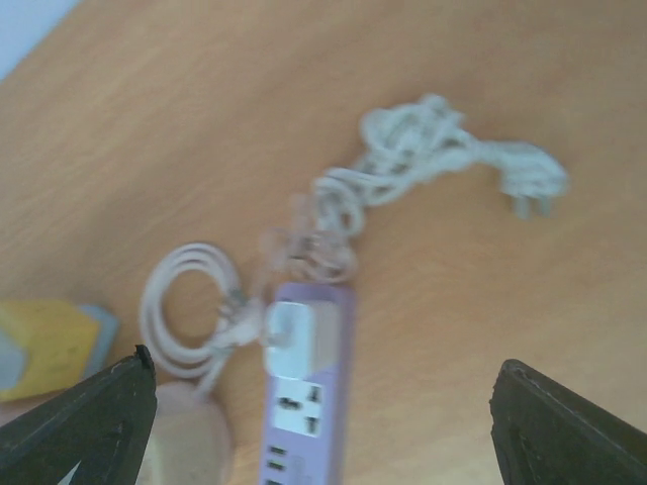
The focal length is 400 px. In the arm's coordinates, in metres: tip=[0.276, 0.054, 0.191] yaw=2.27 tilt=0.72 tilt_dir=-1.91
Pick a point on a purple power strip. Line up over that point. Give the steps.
Purple power strip: pixel (295, 459)
Spot straight below the gripper: (437, 330)
Error right in the image: about -0.087 m
Error up in the image: about -0.083 m
Image right, in the arm's axes = (cos(yaw), sin(yaw)) = (cos(2.27), sin(2.27)) = (-0.644, 0.765)
Image up, in the arm's axes = (-sin(yaw), cos(yaw)) = (-0.765, -0.644)
Move = error right * image right + error up * image up = -0.087 * (-0.644, 0.765) + (-0.083) * (-0.765, -0.644) = (0.120, -0.013) m
New position = tip + move = (0.276, 0.054) + (0.120, -0.013) = (0.396, 0.041) m
Length of the move = sqrt(0.120^2 + (-0.013)^2) = 0.121 m
Already lined up (within 0.02 m)? 0.121 >= 0.02, so no
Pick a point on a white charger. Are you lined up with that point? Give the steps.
White charger: pixel (304, 328)
Spot straight below the gripper: (437, 330)
Error right in the image: about -0.059 m
Error up in the image: about 0.004 m
Image right, in the arm's axes = (cos(yaw), sin(yaw)) = (cos(2.27), sin(2.27)) = (-0.644, 0.765)
Image up, in the arm's axes = (-sin(yaw), cos(yaw)) = (-0.765, -0.644)
Move = error right * image right + error up * image up = -0.059 * (-0.644, 0.765) + 0.004 * (-0.765, -0.644) = (0.035, -0.048) m
New position = tip + move = (0.276, 0.054) + (0.035, -0.048) = (0.311, 0.006) m
Length of the move = sqrt(0.035^2 + (-0.048)^2) = 0.059 m
Lined up (within 0.02 m)? 0.059 >= 0.02, so no
